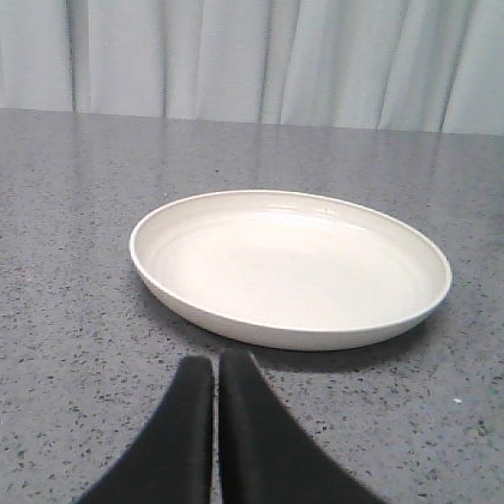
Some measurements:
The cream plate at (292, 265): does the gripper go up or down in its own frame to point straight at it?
down
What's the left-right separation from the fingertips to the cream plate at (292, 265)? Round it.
right 6cm
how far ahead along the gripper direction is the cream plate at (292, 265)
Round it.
approximately 26cm
